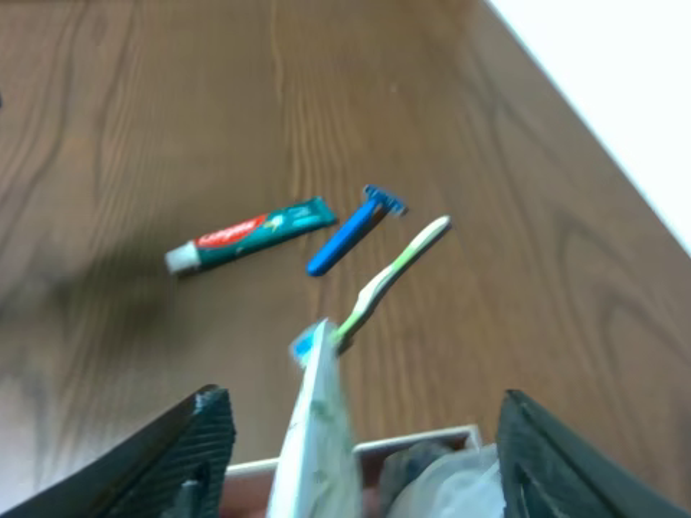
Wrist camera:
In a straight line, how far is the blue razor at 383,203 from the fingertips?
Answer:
About 353 millimetres from the blue razor at 383,203.
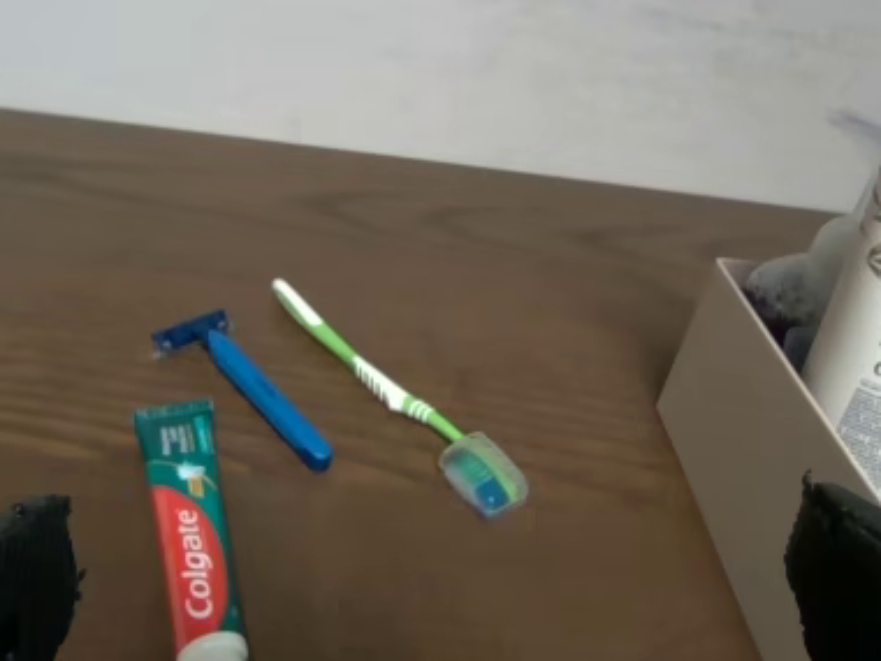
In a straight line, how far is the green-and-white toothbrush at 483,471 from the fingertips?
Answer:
About 231 millimetres from the green-and-white toothbrush at 483,471.
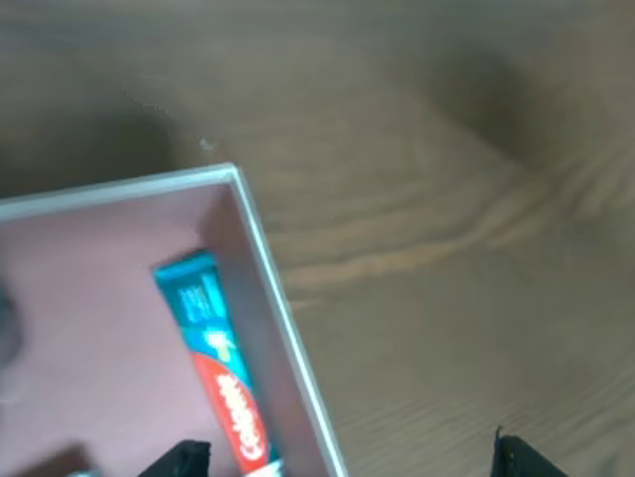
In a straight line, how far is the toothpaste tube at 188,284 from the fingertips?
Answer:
About 234 millimetres from the toothpaste tube at 188,284.
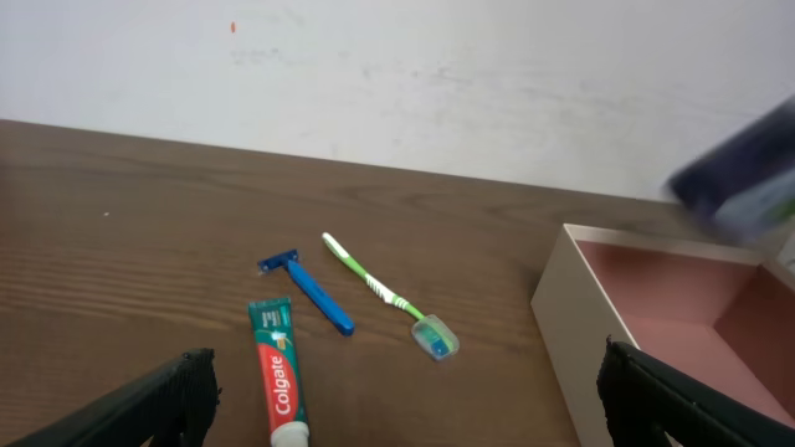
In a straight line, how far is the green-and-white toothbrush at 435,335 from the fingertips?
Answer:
About 231 millimetres from the green-and-white toothbrush at 435,335.
